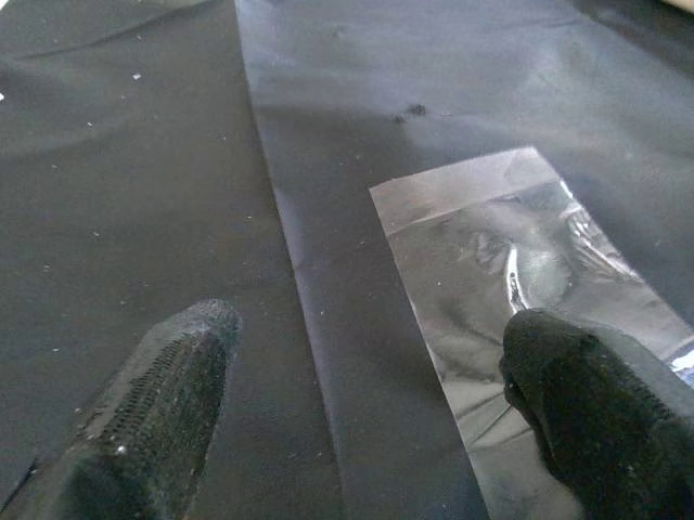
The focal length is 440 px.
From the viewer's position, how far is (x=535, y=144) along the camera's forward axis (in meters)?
0.185

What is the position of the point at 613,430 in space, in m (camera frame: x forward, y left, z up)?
(0.069, -0.040, -0.026)

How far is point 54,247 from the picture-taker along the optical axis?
0.165m

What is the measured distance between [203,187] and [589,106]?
0.580ft

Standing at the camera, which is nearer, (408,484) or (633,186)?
(408,484)

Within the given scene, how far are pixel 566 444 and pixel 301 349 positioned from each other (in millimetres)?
76

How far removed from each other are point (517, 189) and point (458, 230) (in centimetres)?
3.1

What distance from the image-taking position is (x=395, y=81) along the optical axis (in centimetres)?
22.1

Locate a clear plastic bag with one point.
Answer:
(522,271)

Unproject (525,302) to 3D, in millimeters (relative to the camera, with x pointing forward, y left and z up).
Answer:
(131, -51, -12)

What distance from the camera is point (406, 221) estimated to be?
159 millimetres

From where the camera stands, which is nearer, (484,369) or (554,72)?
(484,369)

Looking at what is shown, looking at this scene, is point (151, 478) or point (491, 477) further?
point (491, 477)

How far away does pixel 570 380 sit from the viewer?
0.255 ft

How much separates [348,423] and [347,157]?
0.111m

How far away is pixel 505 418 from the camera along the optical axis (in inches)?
4.32

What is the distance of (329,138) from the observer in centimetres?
19.5

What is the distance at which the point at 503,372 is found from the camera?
0.118 m
